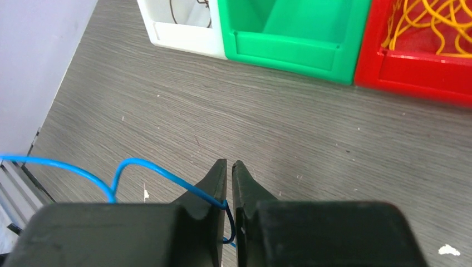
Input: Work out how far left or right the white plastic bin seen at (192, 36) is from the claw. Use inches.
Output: Left 1.6 inches
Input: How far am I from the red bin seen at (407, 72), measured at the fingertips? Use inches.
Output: 5.1 inches
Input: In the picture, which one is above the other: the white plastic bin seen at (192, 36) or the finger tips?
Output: The white plastic bin seen at (192, 36)
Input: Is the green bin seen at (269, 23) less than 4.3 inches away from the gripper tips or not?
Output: No
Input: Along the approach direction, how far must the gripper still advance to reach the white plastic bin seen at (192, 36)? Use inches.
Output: 6.5 inches
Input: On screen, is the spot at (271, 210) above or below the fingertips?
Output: Below
